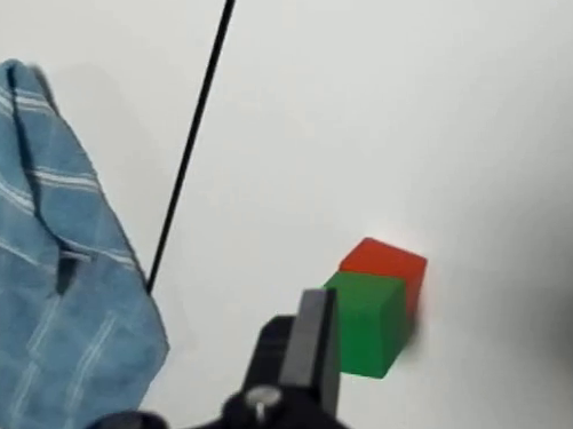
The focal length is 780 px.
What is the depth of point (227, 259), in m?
0.635
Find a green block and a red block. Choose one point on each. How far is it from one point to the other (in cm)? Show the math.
Green block: at (373, 327), depth ≈ 48.2 cm
Red block: at (373, 259), depth ≈ 54.9 cm
Difference in the image plane ≈ 3.9 cm
Depth difference = 54.9 - 48.2 = 6.7 cm
Distance = √(difference in the image plane² + depth difference²) = √(3.9² + 6.7²) = 7.8 cm
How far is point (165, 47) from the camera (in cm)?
57.9
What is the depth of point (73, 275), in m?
0.697
